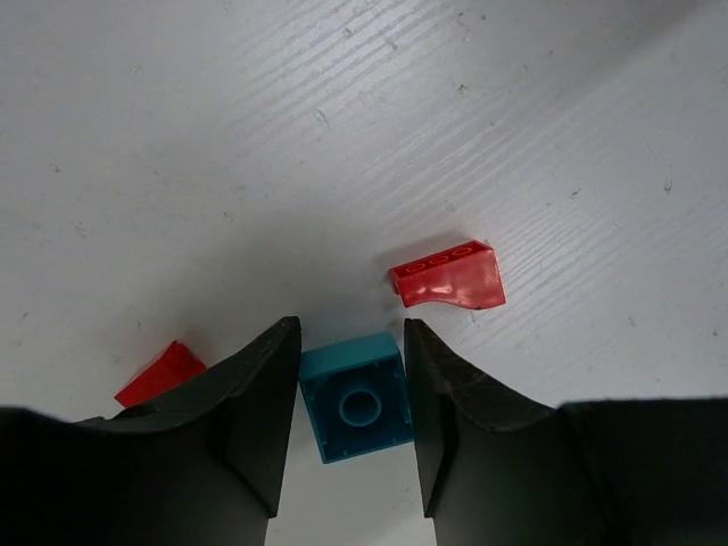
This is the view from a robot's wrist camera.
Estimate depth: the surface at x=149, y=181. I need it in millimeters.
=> Around 135 mm
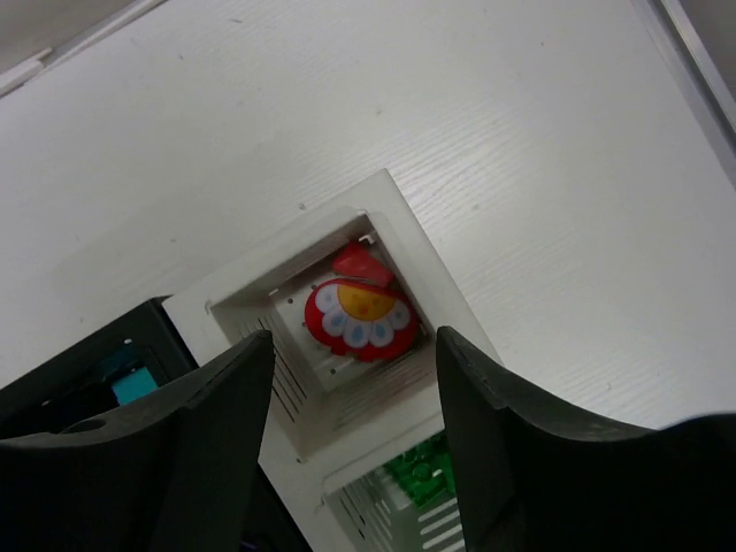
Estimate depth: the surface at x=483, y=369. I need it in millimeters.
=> Around 104 mm
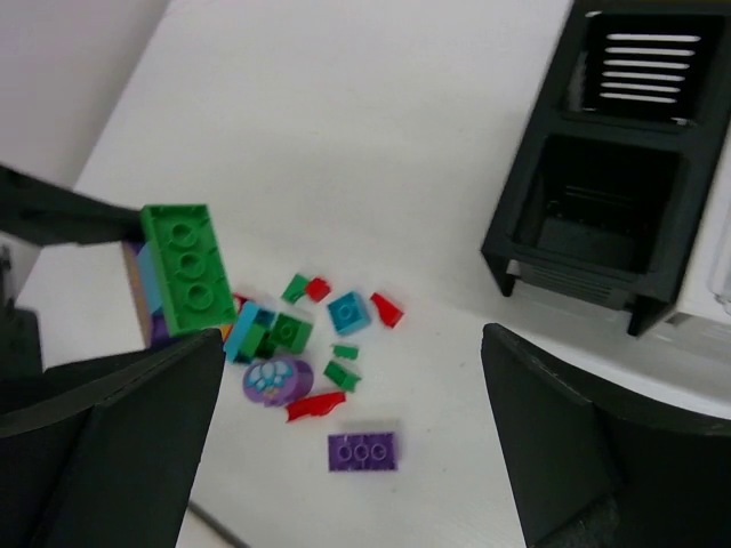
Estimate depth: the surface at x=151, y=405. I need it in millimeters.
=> Around 99 mm
